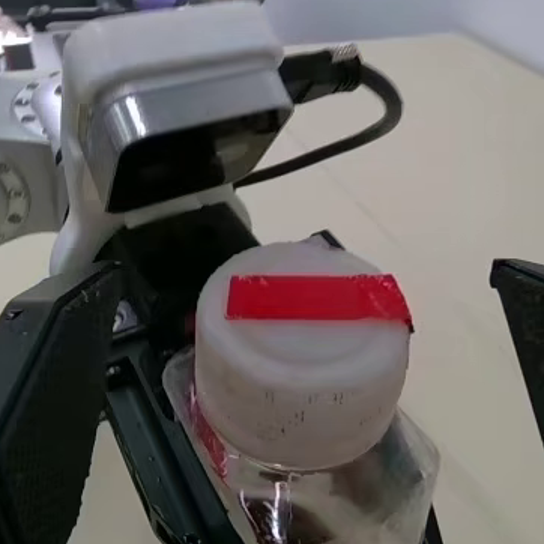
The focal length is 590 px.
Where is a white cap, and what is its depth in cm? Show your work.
Pixel: (302, 395)
Edge pixels: (196, 356), (408, 356)
Apparent size = 408 - 196 = 212 px
Actual size ≈ 3.5 cm
Depth = focal length * actual size / apparent size = 590 * 3.5 / 212 = 9.7 cm
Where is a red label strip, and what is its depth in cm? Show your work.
Pixel: (265, 298)
Edge pixels: (228, 292), (405, 303)
Apparent size = sqrt((405 - 228)^2 + (303 - 292)^2) = 177 px
Actual size ≈ 3.1 cm
Depth = focal length * actual size / apparent size = 590 * 3.1 / 177 = 10.3 cm
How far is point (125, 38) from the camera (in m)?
0.121
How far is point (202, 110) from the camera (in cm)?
12.3
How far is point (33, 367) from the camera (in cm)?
6.7
